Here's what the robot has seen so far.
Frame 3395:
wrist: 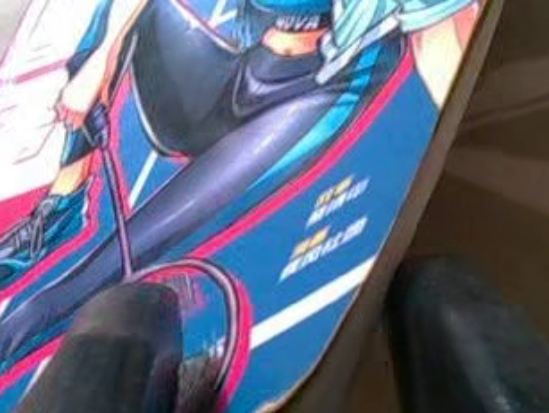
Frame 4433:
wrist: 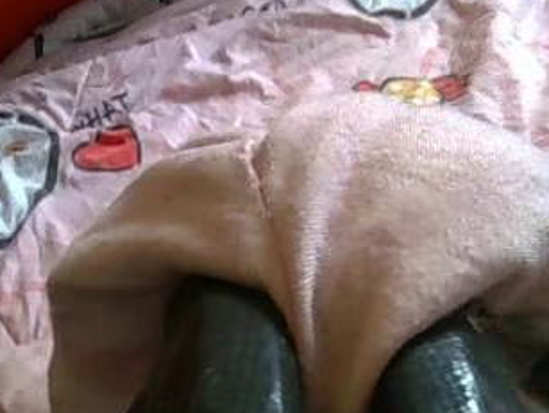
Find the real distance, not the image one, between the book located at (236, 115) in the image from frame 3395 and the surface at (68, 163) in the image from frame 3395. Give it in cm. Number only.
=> 5.6
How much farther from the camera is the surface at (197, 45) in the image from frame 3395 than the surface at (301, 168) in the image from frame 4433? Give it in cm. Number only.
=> 9.7
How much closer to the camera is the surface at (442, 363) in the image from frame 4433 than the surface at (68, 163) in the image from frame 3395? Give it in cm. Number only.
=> 12.5
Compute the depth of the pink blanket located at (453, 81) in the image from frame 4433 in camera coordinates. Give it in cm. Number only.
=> 70.1
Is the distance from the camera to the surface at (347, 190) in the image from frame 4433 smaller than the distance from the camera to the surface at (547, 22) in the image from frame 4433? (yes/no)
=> Yes
